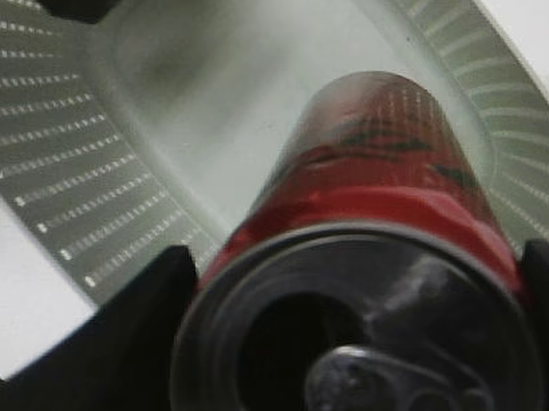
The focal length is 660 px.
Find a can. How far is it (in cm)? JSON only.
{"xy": [358, 370], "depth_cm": 9.4}
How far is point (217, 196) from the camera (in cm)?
33.3
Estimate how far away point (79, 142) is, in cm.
27.5
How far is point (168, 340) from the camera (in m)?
0.097
